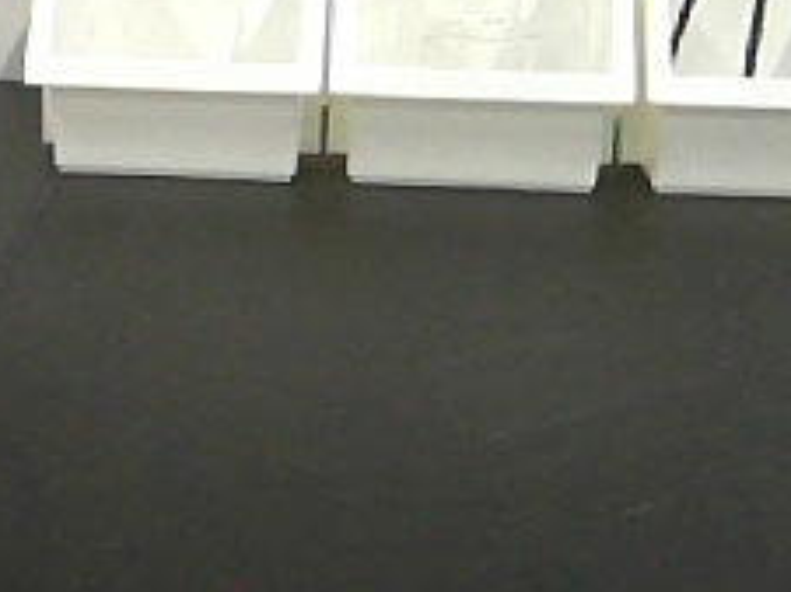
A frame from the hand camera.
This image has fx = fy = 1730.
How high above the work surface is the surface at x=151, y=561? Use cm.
It's 0.0 centimetres up.
